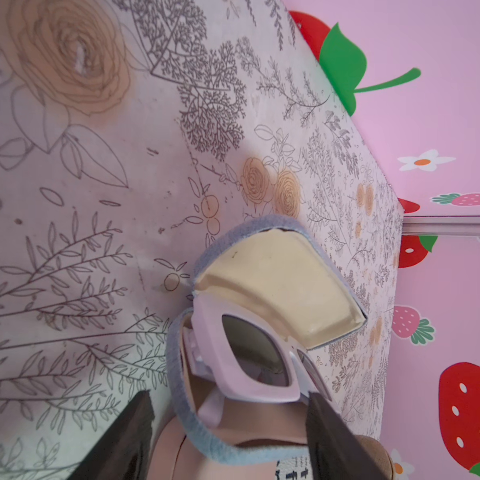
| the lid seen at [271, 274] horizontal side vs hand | right |
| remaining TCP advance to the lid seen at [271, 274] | 5.3 cm |
